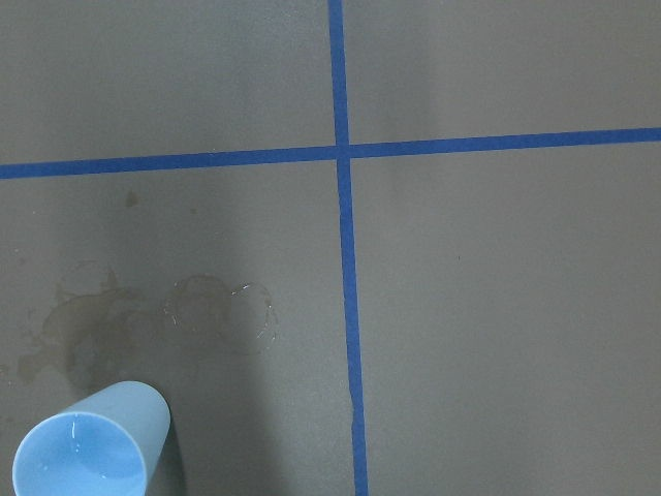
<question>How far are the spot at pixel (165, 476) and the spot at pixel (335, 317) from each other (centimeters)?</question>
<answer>approximately 17.7 cm</answer>
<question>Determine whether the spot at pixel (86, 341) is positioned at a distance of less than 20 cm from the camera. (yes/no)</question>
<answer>no</answer>
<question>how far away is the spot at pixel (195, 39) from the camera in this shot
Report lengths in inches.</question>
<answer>approximately 13.4 in</answer>
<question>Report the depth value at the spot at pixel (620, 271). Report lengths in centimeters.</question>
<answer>approximately 36.2 cm</answer>
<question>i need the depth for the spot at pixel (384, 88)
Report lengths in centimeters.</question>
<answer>approximately 34.6 cm</answer>
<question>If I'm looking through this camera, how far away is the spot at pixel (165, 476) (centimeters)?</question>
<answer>approximately 36.1 cm</answer>
